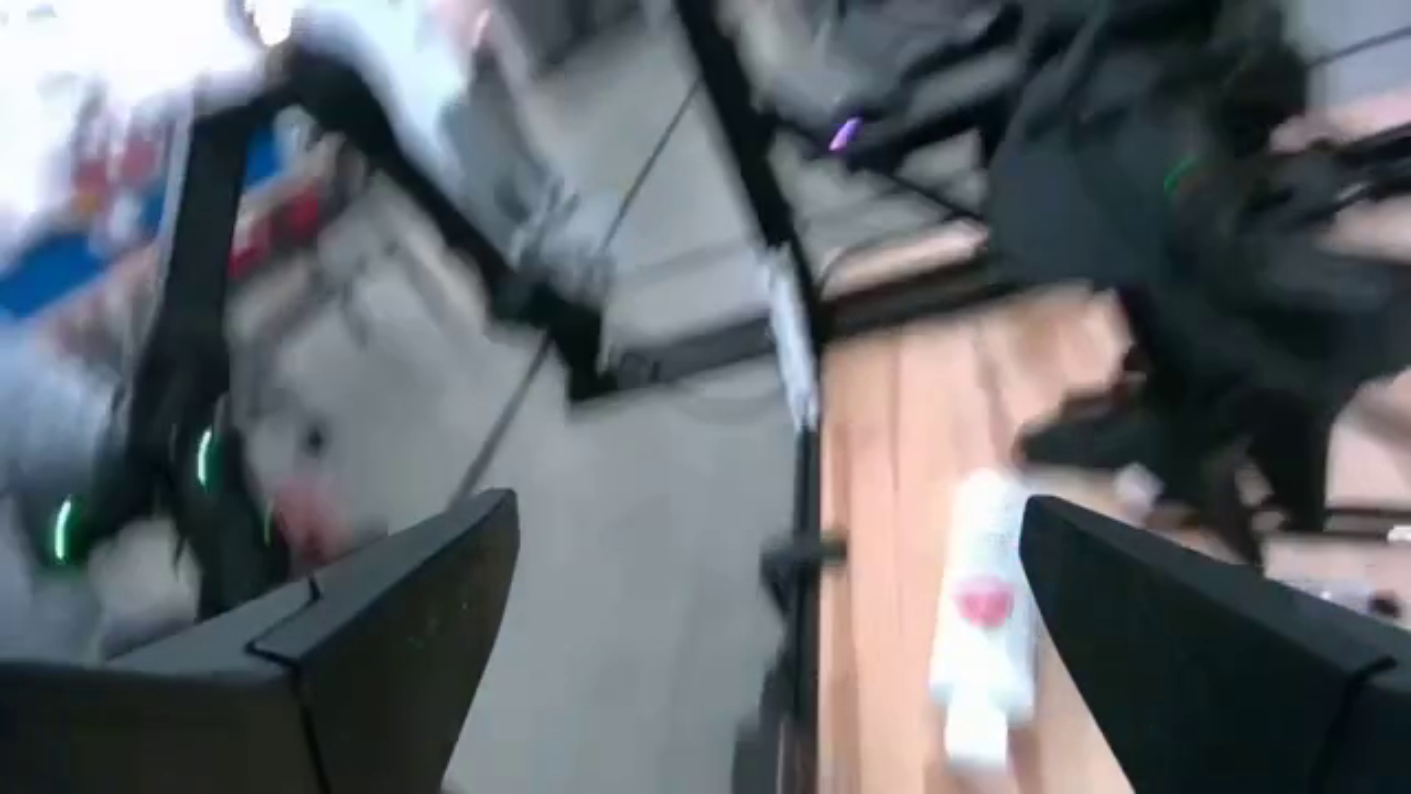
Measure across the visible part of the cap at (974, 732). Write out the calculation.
Actual span ≈ 2.9 cm
Opposite edges: (944, 732), (1008, 732)
Span in pixels = 1008 - 944 = 64 px
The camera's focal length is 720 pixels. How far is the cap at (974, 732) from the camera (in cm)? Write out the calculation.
Depth = focal length × actual span / span in pixels = 720 × 2.9 / 64 = 32.6 cm
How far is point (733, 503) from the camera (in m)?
1.877
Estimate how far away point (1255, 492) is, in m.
0.339
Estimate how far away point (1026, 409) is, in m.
0.523
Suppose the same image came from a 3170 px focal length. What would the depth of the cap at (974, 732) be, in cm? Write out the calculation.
Depth = focal length × actual span / span in pixels = 3170 × 2.9 / 64 = 143.6 cm
